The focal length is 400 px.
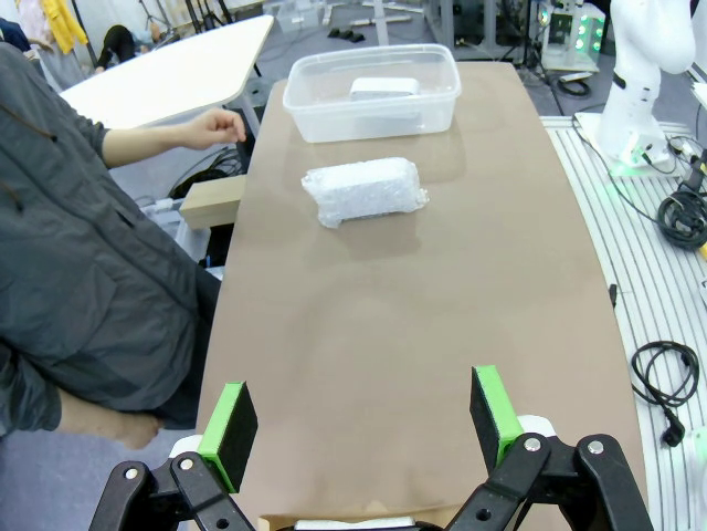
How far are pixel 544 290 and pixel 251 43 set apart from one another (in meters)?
1.126

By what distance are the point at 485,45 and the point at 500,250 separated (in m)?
2.480

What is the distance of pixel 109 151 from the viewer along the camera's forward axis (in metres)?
0.605

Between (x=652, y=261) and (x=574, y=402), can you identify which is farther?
(x=652, y=261)

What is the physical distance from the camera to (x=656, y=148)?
2.490 feet

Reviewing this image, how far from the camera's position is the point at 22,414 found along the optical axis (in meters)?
0.389

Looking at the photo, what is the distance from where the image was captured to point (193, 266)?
0.754 metres

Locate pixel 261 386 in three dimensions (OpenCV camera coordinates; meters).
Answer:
(-0.130, 0.156, 0.520)

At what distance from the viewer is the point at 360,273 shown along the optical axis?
59.3 centimetres

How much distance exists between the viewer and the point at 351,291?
580mm

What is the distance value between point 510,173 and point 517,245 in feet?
0.510

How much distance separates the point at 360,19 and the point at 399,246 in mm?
3117

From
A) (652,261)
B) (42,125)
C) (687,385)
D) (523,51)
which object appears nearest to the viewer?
(42,125)

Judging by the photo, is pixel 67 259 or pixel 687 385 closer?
pixel 67 259

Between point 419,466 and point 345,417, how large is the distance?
0.111 m

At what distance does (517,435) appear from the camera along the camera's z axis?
0.322 ft

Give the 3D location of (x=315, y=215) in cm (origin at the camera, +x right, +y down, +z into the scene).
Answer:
(-7.0, -9.4, 66.6)

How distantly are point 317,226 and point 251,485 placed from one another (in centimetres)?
40.6

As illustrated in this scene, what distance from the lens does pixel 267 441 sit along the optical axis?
0.478m

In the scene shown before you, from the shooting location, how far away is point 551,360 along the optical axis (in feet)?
1.582

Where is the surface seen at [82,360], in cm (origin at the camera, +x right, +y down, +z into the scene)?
(-40.9, 13.1, 49.0)

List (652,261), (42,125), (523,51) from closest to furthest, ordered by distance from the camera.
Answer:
(42,125)
(652,261)
(523,51)
